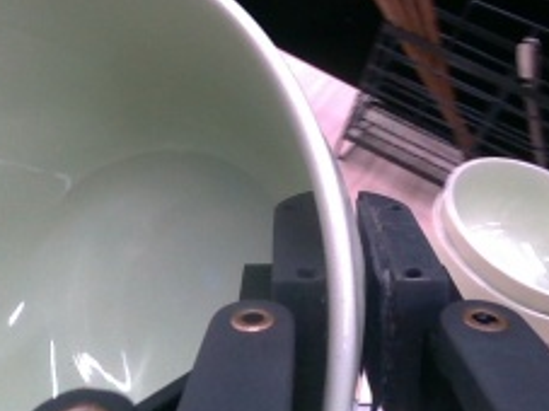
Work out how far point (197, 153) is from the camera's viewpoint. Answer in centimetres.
Approx. 17.8 cm
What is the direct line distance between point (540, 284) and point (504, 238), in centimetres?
Approx. 4.0 cm
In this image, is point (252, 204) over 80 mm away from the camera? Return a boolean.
True
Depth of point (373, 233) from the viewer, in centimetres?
Approx. 8.9 cm
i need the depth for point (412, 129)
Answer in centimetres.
Approx. 51.8 cm
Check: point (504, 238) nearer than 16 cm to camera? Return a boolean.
False
